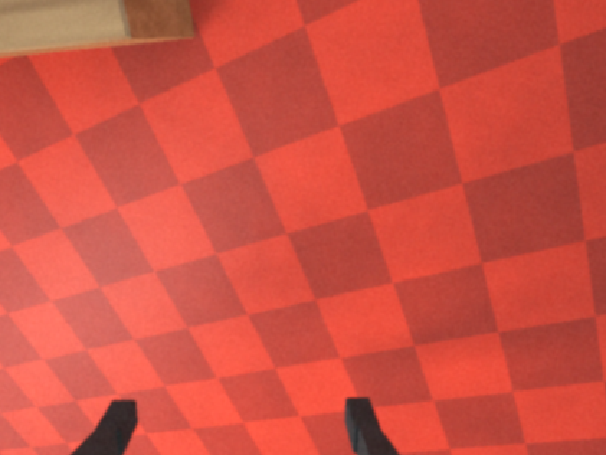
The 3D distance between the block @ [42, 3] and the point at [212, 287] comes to 10.6 centimeters.
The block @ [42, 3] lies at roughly 8.3 centimeters from the camera.
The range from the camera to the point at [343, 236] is 13.9 centimeters.
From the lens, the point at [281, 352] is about 16.7 centimeters away.
